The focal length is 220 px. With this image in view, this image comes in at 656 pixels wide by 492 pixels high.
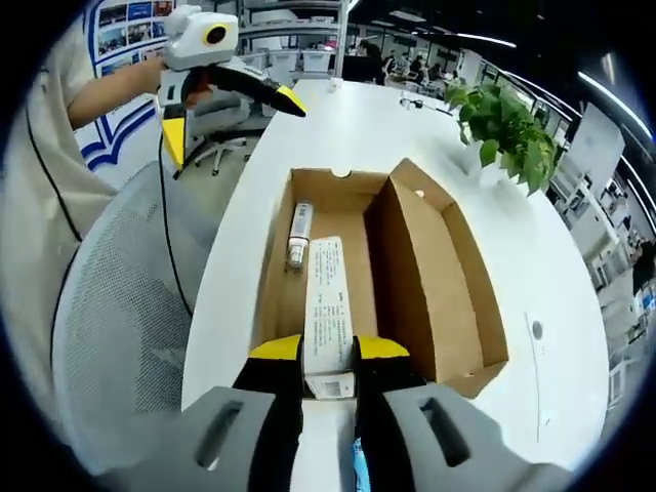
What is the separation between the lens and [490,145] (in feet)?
1.156

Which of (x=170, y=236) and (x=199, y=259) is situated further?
(x=199, y=259)

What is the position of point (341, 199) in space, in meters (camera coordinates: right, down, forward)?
(0.021, -0.070, 0.351)

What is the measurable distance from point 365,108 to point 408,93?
2.212ft

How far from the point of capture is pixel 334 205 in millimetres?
363

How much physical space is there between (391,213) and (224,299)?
0.264 meters

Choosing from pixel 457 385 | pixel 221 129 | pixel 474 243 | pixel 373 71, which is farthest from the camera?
pixel 373 71

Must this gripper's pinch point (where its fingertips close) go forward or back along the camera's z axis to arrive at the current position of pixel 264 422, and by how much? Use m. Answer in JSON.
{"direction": "back", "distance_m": 0.083}

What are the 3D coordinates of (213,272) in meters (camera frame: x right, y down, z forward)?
(-0.174, 0.046, 0.292)

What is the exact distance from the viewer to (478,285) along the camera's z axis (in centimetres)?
26.9

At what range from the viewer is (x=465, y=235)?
31.7 cm

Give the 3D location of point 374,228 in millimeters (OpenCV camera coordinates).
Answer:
(76, -23, 354)

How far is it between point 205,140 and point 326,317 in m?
2.481

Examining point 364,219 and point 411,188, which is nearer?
point 411,188

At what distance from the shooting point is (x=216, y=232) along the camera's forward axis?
1.179ft

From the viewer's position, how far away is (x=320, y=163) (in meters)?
0.480

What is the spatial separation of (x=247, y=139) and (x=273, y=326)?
2310 millimetres

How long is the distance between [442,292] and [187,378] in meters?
0.337

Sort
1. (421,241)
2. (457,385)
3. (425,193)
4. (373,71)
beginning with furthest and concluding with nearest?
(373,71)
(425,193)
(421,241)
(457,385)

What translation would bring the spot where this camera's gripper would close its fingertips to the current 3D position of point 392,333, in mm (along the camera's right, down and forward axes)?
(68, 59, 117)

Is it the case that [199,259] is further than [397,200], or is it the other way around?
[199,259]

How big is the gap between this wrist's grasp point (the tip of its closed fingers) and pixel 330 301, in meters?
0.022

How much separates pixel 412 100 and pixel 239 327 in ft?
4.190

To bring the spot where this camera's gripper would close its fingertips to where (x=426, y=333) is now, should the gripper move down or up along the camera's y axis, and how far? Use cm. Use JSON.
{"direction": "down", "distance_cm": 3.2}

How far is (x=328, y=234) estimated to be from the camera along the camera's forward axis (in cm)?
34.7

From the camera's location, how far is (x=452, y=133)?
752 millimetres

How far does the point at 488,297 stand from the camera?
0.247 m
